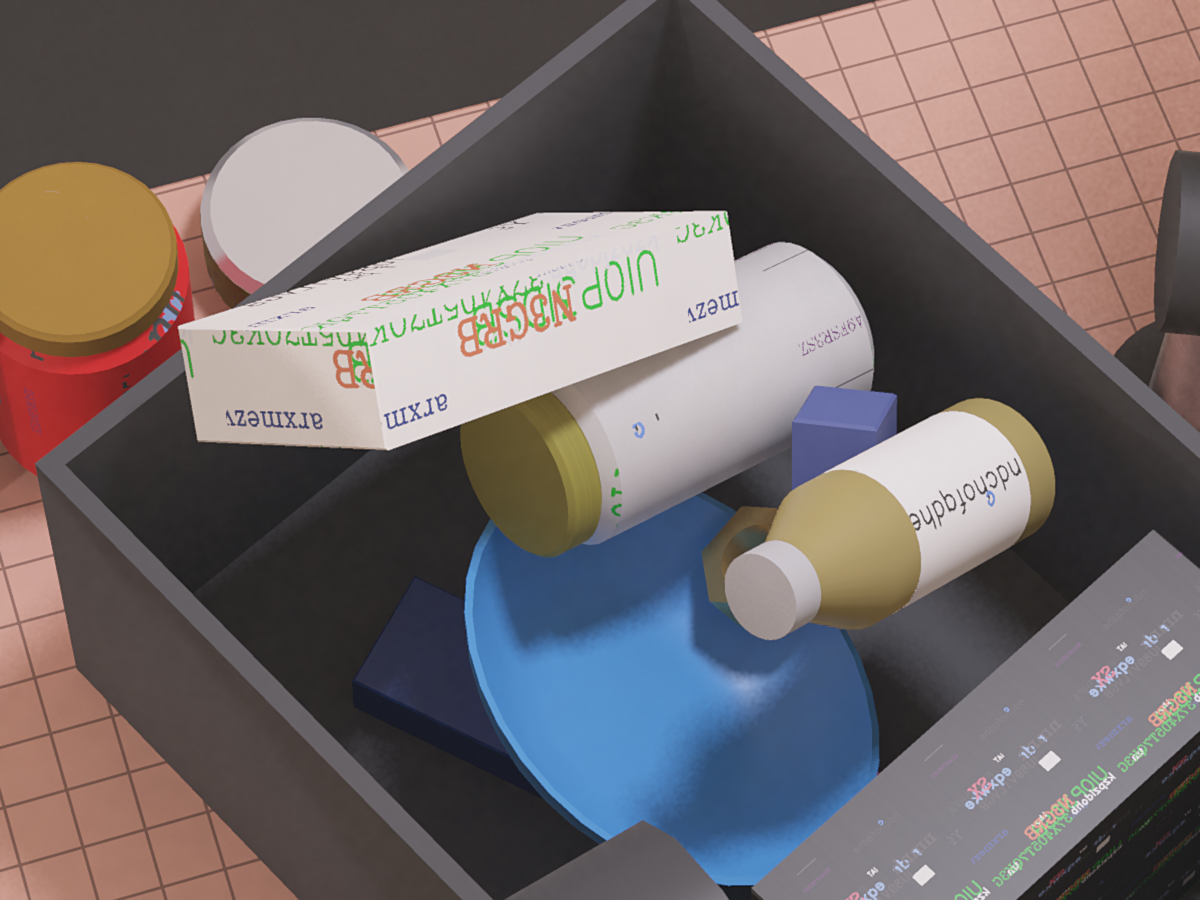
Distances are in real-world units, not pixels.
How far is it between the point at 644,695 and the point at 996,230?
0.900ft

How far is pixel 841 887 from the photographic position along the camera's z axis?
135.5 cm

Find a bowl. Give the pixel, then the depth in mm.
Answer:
(665, 695), 1505 mm

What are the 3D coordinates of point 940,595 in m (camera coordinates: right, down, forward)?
(0.129, 0.055, 1.579)

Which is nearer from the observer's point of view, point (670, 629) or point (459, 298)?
point (459, 298)

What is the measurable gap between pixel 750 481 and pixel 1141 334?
160 mm

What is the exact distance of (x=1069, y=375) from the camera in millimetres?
1456

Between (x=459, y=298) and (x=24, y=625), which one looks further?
(x=24, y=625)

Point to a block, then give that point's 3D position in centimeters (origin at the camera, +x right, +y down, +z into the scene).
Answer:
[838,428], at (8.2, -0.7, 144.0)

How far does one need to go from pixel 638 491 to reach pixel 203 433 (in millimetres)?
154

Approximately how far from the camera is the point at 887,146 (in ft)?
5.49

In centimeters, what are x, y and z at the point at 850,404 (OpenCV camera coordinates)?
(8.7, -1.6, 145.3)

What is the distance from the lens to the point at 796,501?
1383 mm

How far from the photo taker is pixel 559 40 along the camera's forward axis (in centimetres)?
244.2

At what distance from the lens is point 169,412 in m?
1.44

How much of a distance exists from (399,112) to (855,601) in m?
1.09

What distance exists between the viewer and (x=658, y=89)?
1.56 m

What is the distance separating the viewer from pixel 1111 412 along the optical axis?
1449mm
